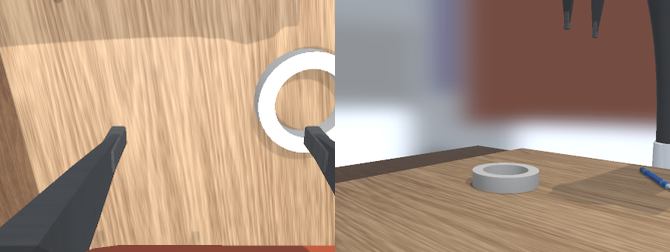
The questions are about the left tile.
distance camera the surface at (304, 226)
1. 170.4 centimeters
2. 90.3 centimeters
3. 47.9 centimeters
3
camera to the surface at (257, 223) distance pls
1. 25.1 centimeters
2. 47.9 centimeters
2
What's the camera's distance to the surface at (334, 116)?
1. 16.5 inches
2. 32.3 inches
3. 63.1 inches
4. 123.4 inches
1
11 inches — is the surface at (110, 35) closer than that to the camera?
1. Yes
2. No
2
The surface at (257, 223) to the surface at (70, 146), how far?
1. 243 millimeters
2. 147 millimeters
1
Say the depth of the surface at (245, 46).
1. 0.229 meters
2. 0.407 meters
2
